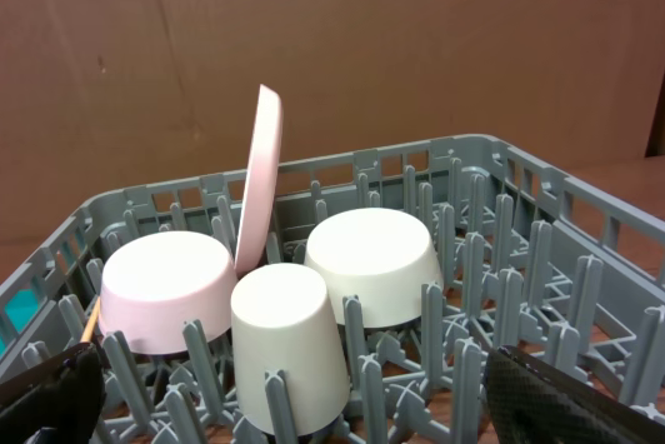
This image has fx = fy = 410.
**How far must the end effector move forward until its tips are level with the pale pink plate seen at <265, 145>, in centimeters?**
about 23.4 cm

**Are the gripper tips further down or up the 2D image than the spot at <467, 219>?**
down

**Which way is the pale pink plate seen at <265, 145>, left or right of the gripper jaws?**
left

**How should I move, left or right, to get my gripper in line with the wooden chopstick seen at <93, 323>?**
left

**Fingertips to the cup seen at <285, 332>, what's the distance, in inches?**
about 4.7 in

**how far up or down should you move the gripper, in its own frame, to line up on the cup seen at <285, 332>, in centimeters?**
down by 7.1 cm

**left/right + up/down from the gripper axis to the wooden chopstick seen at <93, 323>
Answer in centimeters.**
left by 15.9 cm / down by 13.7 cm

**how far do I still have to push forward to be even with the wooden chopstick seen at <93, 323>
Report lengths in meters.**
about 0.182 m

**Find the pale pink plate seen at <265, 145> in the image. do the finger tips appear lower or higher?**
lower

